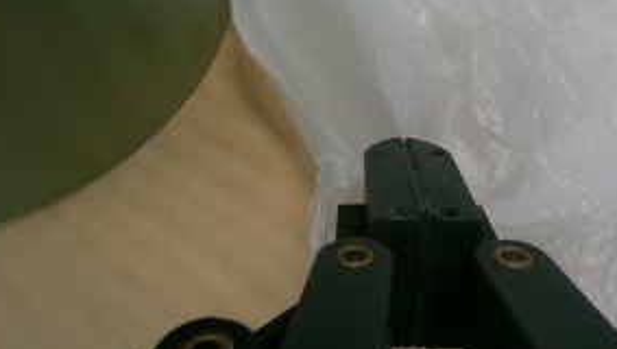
1. What depth would a depth sensor at the camera report for point (600, 195)? (in centimetres) Round it. Say it as you would aloud.
twelve centimetres
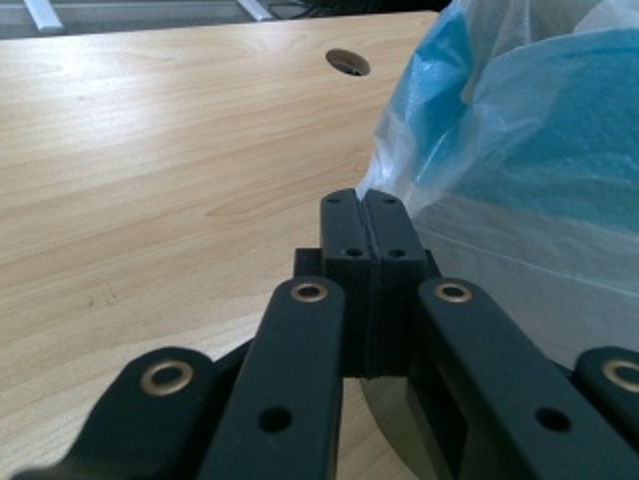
2. What depth would a depth sensor at the camera report for point (164, 435)? (in centimetres) Round it. Say it as you would aloud.
five centimetres
